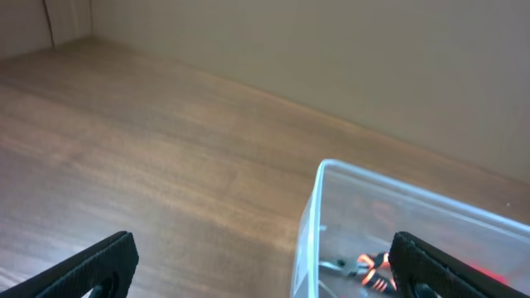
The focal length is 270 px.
Lateral offset, tool tip to the pliers in meters? Use a full sentence.
Taken left-right from the claw, the pliers are located 0.110 m right.
How far is the container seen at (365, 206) in front of your fingers, counting only the direction they point in meters? Use a full sentence.
In the gripper's forward direction, the gap from the tips to the container measures 0.208 m.
So is the container left of the fingers, or right of them? Tell me briefly.
Measured against the claw, the container lies right.
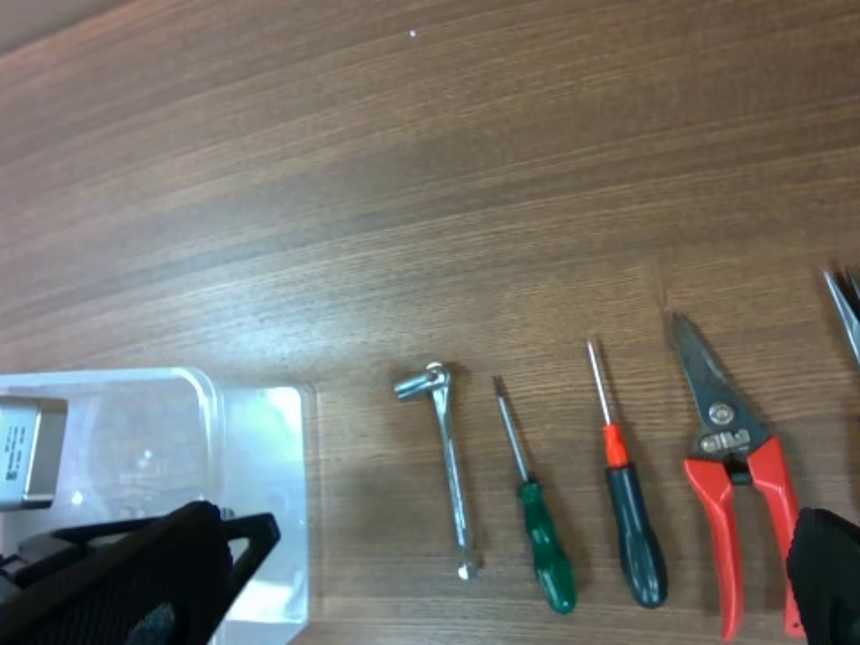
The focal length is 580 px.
Lateral offset, tool tip to the container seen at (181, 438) in meters? Use a full sentence.
Taken left-right from the claw, the container is located 0.237 m left.
How far is the pliers seen at (735, 450) in front of your fingers, counting only the direction they point in meters? Use a full sentence.
In the gripper's forward direction, the gap from the tips to the pliers seen at (735, 450) measures 0.178 m.
So is the pliers seen at (735, 450) left of the fingers, or right of them? Use a full sentence.
Measured against the claw, the pliers seen at (735, 450) lie right.
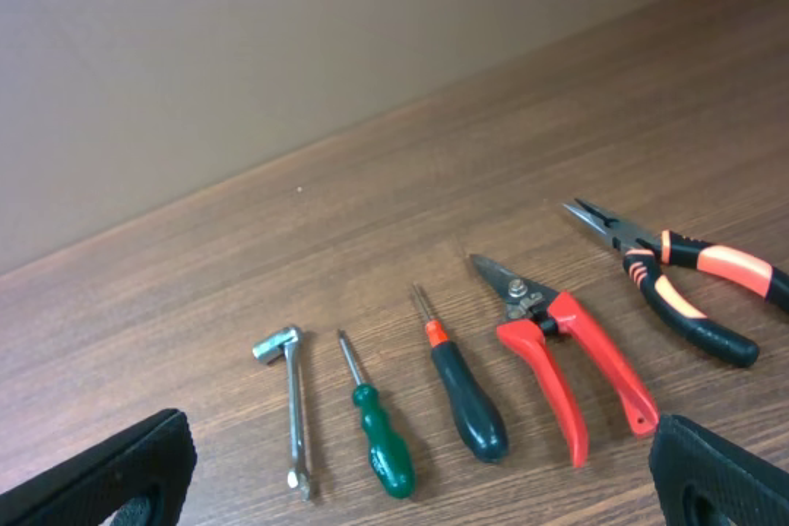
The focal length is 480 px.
Lateral offset, tool tip to the screwdriver seen at (477, 417) in meters? Use a full sentence.
Taken left-right from the claw, the screwdriver seen at (477, 417) is located 0.027 m right.
How far is the pliers seen at (723, 262) in front of your fingers, counting only the direction they point in meters? Use a full sentence.
In the gripper's forward direction, the gap from the tips to the pliers seen at (723, 262) measures 0.172 m.
So is the pliers seen at (723, 262) left of the fingers, or right of them? Use a full sentence.
Measured against the claw, the pliers seen at (723, 262) lie right.
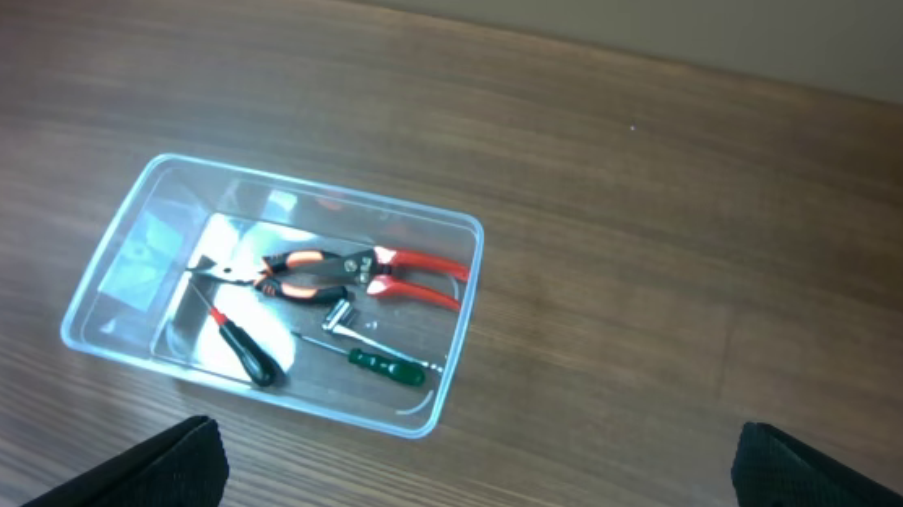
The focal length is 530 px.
Lateral offset, tool tip to the pliers seen at (366, 267) in meters? Use a full sentence.
Taken left-right from the claw, the pliers seen at (366, 267) are located 0.112 m left.
How far is the screwdriver seen at (403, 372) in front of your fingers, counting only the direction they point in meters? Use a full sentence.
In the gripper's forward direction, the gap from the tips to the screwdriver seen at (403, 372) measures 0.320 m.
So is the screwdriver seen at (403, 372) left of the fingers, or right of them? Use a full sentence.
Measured against the claw, the screwdriver seen at (403, 372) lies left.
